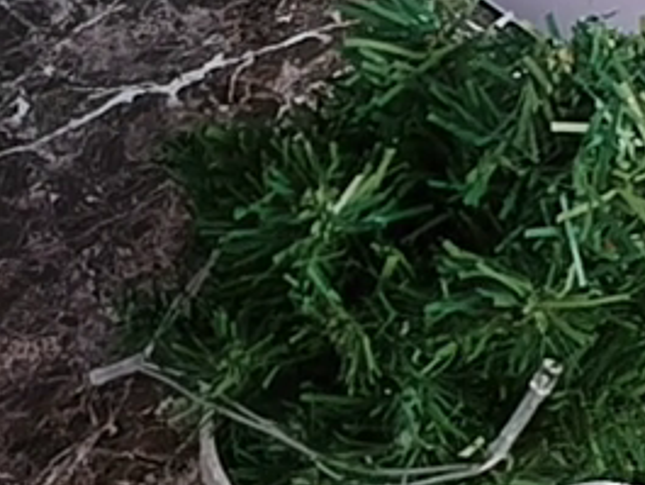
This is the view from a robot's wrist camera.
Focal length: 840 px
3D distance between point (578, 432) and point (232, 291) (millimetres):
93
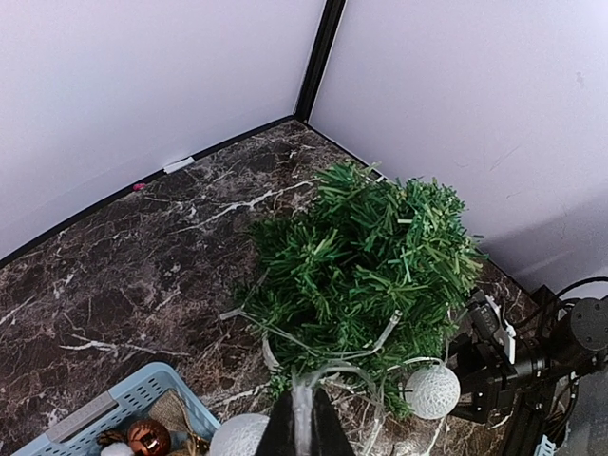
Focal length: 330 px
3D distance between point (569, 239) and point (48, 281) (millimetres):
919
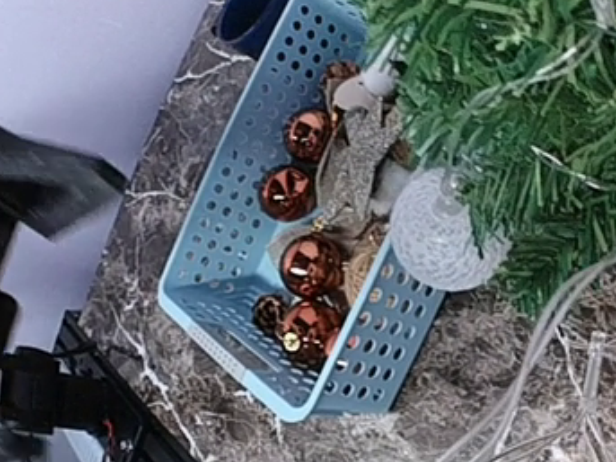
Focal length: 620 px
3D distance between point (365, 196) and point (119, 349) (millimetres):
428
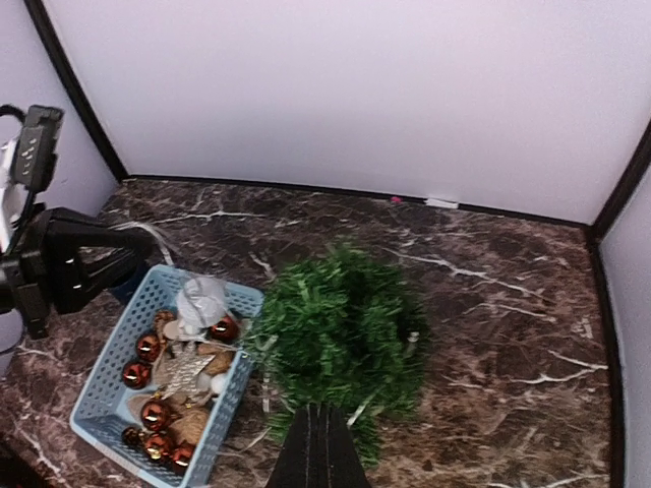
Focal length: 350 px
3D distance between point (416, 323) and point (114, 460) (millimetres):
401
